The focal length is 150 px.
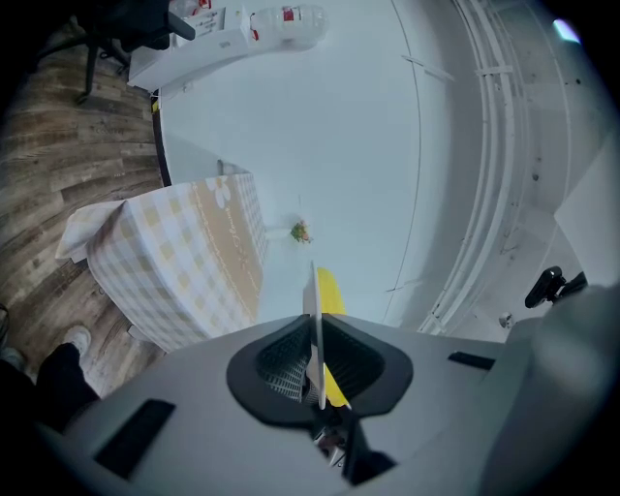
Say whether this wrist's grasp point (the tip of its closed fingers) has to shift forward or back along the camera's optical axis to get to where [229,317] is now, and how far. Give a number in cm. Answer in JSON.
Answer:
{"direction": "forward", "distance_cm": 29.3}

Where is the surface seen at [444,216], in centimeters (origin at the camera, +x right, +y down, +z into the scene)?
(151.6, -34.0, 135.2)

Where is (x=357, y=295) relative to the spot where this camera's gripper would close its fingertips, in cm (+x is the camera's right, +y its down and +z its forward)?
(52.9, 55.4, 156.7)

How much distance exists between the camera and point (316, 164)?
0.956m

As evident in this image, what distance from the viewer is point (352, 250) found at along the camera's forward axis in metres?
1.344

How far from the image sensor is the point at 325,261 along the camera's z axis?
1.350m

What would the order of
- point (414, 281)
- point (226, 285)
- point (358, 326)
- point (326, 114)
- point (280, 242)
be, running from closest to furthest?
point (358, 326) < point (226, 285) < point (326, 114) < point (280, 242) < point (414, 281)

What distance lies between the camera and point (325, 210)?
1128mm

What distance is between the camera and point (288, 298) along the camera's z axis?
151.6cm

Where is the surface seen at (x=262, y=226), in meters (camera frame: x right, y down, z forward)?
(-0.381, -0.146, 1.047)

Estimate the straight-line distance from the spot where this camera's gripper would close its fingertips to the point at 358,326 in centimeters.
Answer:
3.5

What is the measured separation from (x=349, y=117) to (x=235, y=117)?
77.4cm

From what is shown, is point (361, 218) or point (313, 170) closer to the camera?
point (313, 170)

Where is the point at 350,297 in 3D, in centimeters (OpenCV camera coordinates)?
(43.8, 62.3, 166.4)

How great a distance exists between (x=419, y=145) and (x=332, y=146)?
0.809m

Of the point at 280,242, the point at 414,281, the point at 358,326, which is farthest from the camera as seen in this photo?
the point at 414,281

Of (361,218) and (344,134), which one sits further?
(361,218)

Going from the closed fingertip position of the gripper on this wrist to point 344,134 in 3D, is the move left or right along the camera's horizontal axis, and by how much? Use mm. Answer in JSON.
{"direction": "right", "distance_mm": 210}

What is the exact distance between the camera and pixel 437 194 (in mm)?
1204

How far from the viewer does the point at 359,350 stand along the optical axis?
6.6cm

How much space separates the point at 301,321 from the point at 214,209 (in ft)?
1.573

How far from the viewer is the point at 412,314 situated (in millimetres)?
2258

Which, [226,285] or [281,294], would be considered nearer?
[226,285]

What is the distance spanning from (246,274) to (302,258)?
0.709 m

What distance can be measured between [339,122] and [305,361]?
3.992 feet

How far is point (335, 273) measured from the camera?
56.90 inches

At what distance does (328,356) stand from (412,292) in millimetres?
2397
